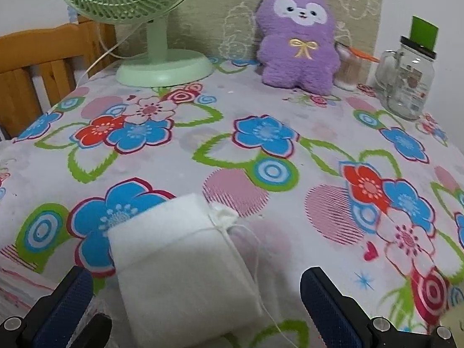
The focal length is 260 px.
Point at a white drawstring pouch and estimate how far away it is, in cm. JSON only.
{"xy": [187, 286], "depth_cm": 12.8}
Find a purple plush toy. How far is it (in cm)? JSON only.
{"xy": [297, 52], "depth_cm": 32.4}
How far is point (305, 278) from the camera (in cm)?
10.7
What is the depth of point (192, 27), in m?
0.445
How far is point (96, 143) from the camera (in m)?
0.263
